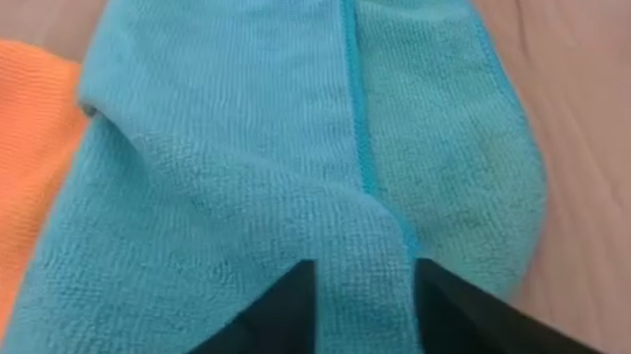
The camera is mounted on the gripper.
the spot at pixel (375, 148) z distance from camera (inches): 6.4
the spot at pixel (23, 253) camera distance (inches): 5.6
distance the spot at pixel (487, 171) to the spot at pixel (23, 253) (inches): 6.1
shallower of the spot at pixel (74, 138) and the spot at pixel (252, 252): spot at pixel (252, 252)
the spot at pixel (420, 148) depth value (inches): 6.4
the spot at pixel (487, 171) distance from viewpoint (inches): 6.0
the spot at pixel (546, 211) range from camera (inches): 5.8
